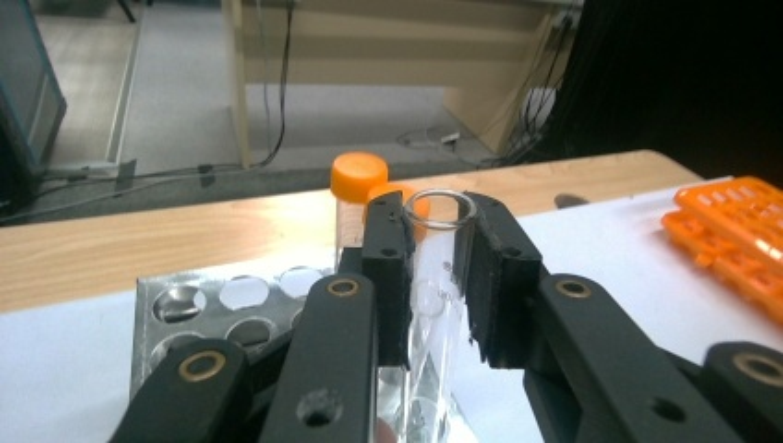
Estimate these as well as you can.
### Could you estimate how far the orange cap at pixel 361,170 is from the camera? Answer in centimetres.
14.6

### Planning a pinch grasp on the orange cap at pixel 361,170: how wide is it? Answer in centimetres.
2.0

